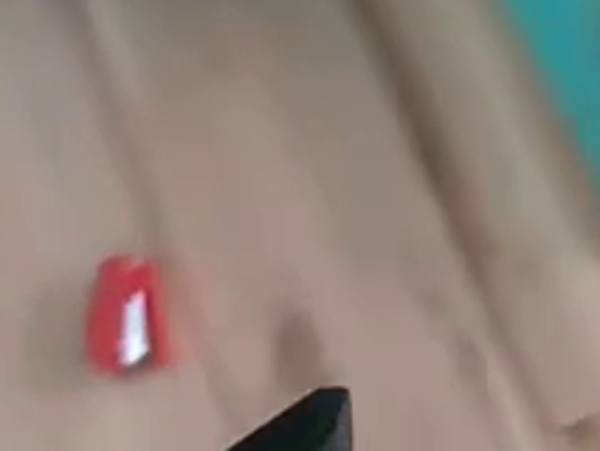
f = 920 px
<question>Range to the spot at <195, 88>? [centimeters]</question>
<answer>35 centimetres</answer>
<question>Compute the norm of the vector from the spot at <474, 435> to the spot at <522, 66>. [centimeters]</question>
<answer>14 centimetres</answer>
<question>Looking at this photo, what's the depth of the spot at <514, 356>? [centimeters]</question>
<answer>32 centimetres</answer>
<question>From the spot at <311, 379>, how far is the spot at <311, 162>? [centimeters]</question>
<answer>8 centimetres</answer>
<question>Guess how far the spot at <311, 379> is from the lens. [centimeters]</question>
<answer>32 centimetres</answer>
